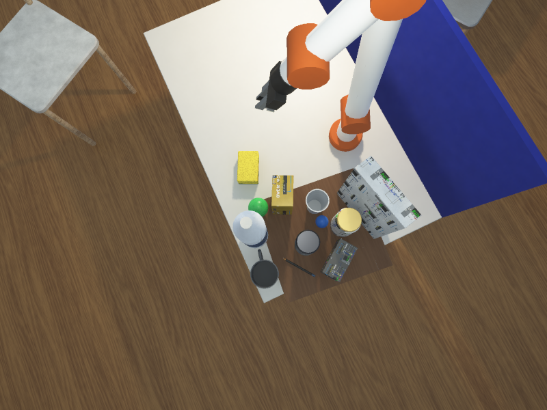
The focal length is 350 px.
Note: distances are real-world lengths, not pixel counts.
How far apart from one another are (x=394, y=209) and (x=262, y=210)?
0.423 m

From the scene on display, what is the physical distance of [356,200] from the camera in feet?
3.497

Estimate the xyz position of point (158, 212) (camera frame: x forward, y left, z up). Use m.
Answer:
(1.929, 0.630, -0.039)

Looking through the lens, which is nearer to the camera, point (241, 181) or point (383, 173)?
point (383, 173)

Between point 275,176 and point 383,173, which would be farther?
point 275,176

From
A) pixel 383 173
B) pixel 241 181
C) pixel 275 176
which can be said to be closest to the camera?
pixel 383 173

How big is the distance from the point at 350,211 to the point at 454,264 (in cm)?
111.1

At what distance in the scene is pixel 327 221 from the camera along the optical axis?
115.2cm

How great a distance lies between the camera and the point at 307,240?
41.95 inches

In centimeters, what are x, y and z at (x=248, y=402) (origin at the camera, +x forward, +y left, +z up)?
(174.3, 12.3, -97.8)

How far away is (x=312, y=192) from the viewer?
110.8 cm

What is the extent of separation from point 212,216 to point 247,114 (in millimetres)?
796

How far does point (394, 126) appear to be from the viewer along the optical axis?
4.536ft

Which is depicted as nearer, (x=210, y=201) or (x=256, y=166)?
(x=256, y=166)

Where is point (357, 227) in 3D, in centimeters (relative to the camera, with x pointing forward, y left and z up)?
(103.8, -24.8, -6.5)

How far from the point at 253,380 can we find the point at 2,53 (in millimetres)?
1944

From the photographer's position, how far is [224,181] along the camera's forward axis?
1220 millimetres

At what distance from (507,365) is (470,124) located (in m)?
1.422

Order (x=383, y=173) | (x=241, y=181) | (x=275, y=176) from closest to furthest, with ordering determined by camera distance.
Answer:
(x=383, y=173)
(x=275, y=176)
(x=241, y=181)

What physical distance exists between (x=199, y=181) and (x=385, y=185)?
127.1cm

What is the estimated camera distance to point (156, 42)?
1325 millimetres

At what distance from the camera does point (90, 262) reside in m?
1.887

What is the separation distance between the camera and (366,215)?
1.080 metres
